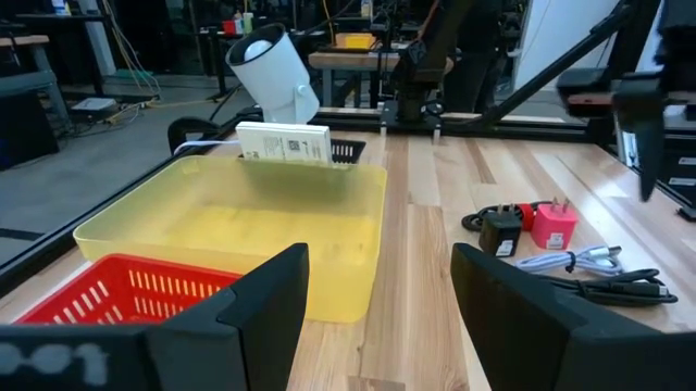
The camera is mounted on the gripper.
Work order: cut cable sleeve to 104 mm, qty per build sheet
How much farther into the scene does point (x=187, y=291) lie than point (x=522, y=289), in centimeters? Reply in plain English. -> How much farther point (x=187, y=291) is than point (x=522, y=289) from the camera: 19.1 cm.
Seen from the camera, which is farther off, the bin located at (x=162, y=223) or point (x=611, y=185)? Reply in plain English. -> Of the pair the bin located at (x=162, y=223) and point (x=611, y=185), the one farther out is point (x=611, y=185).
I want to know how far the black adapter located at (x=501, y=231) is from the camera. I need it in centimeters. Reply in plain English. -> The depth at the black adapter located at (x=501, y=231) is 35.3 cm.
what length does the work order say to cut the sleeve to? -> The sleeve should be cut to 104 mm.
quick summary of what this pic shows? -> A wrist-camera view of a wooden workbench in a workshop, with plastic containers on the left, chargers and cables on the right, and open gripper fingers in front.
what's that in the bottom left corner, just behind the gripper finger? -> It's a red plastic basket with slotted sides.
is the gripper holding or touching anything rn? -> No, nothing between the fingers.
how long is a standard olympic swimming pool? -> 50 meters
